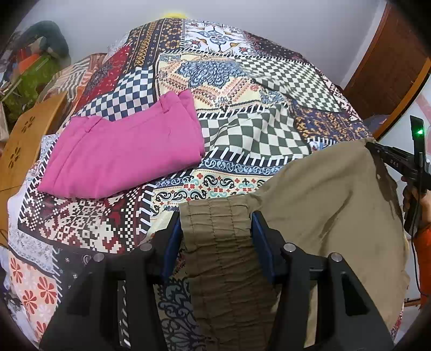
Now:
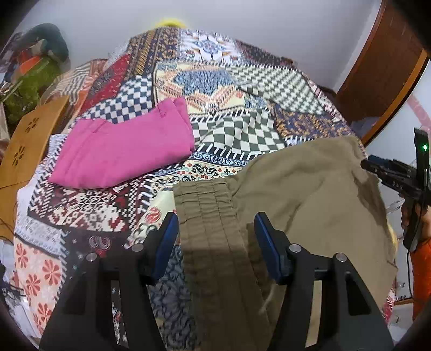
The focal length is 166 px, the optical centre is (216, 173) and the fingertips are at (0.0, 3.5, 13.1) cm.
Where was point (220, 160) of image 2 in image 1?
[236, 168]
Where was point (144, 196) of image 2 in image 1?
[143, 213]
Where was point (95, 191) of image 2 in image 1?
[88, 200]
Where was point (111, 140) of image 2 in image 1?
[107, 141]
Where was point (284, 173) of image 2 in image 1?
[311, 186]
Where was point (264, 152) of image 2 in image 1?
[286, 157]
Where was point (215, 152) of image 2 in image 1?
[231, 158]
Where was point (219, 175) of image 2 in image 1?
[236, 187]
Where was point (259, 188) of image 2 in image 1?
[287, 208]
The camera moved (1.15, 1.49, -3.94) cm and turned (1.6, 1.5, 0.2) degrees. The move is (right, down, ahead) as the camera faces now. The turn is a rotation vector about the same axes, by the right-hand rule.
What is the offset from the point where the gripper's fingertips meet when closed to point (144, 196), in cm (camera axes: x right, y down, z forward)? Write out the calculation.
In image 1: (143, 213)
Lens distortion: small
With the camera's turn undone = (143, 213) rotated by (-1.6, -1.5, -0.2) degrees = (137, 219)
Disparity in y = 219 - 196 = 23 px
Pixels from centre = 219 - 173 = 46 px
Depth = (focal length · move down - pixels from centre · move ahead) / disparity = (166 · 1.49 - 46 · (-3.94)) / 23 = (247.34 - (-181.24)) / 23 = 428.58 / 23 = 18.6 cm
Right of the camera ≈ -8.7 cm
Down from the camera ≈ 2.7 cm
From the fingertips = (right, down, depth) - fingertips = (-8.7, 2.7, 18.6) - (0.0, 3.5, 13.1) = (-8.7, -0.8, 5.5) cm
Between the fingers? no
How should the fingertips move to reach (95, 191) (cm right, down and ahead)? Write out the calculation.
In image 1: (88, 200)
Lens distortion: too large to triangulate
Depth ≈ 20.9 cm
Right of the camera ≈ -19.0 cm
Down from the camera ≈ 2.7 cm
From the fingertips = (right, down, depth) - fingertips = (-19.0, 2.7, 20.9) - (0.0, 3.5, 13.1) = (-19.0, -0.8, 7.8) cm
Between the fingers? no
